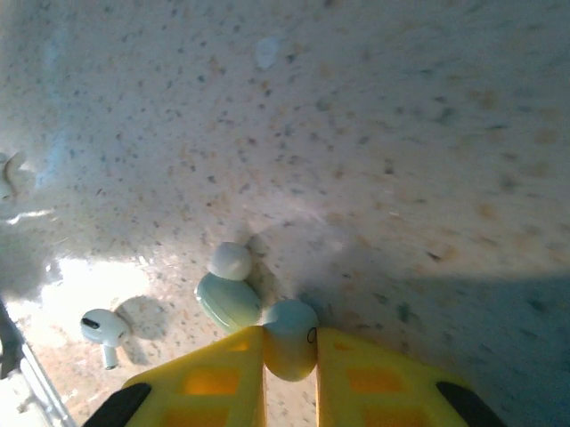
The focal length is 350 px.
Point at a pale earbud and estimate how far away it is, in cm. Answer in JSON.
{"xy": [103, 328], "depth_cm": 15.6}
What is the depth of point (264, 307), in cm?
10.9
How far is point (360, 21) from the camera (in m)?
0.073
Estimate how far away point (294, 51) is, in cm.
8.3
